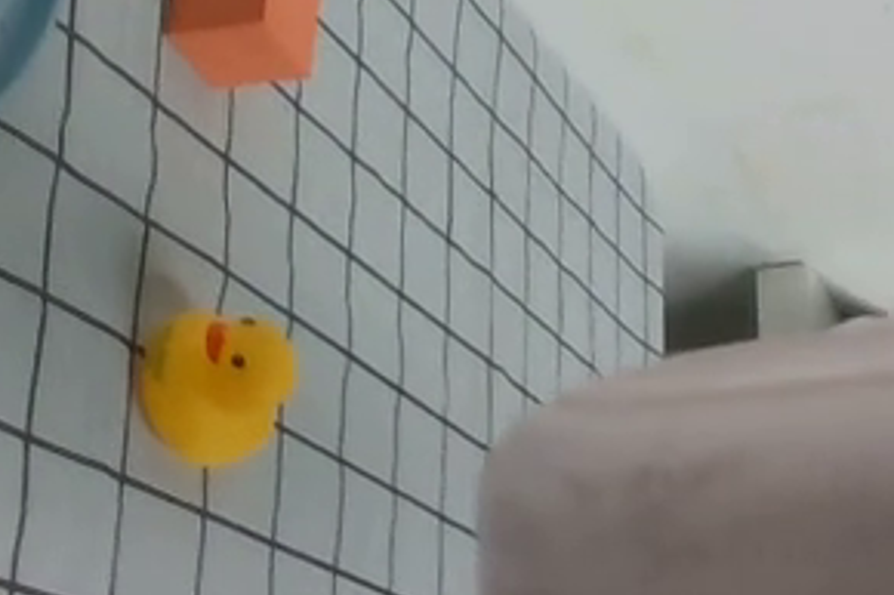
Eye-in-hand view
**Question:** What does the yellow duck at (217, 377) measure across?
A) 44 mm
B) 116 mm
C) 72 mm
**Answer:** A

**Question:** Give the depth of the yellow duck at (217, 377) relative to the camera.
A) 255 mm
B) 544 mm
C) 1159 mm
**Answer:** B

